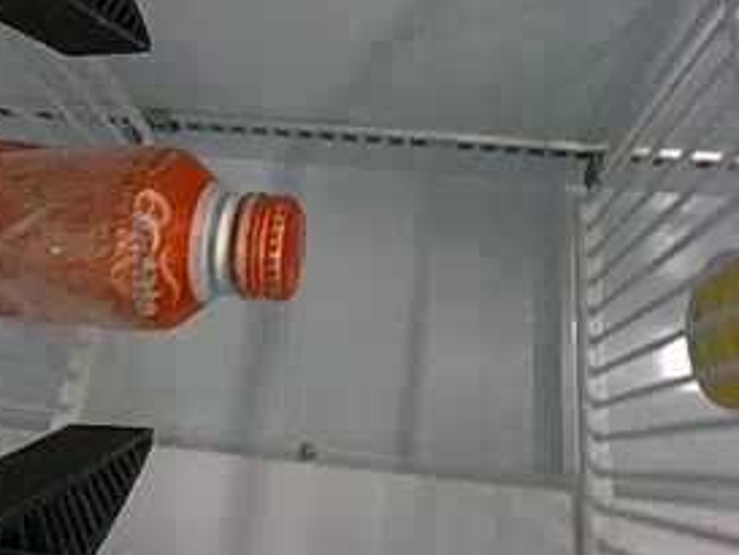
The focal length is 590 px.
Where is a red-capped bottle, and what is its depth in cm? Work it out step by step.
Position in the image: (71, 236)
Endpoints: (94, 322), (102, 149)
Size in the image = √((102 - 94)² + (322 - 149)²) = 173 px
Physical size ≈ 5.8 cm
Depth = focal length · physical size / size in the image = 590 · 5.8 / 173 = 19.8 cm
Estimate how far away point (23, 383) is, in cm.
33.5
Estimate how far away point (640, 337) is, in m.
0.333
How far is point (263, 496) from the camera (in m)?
0.312
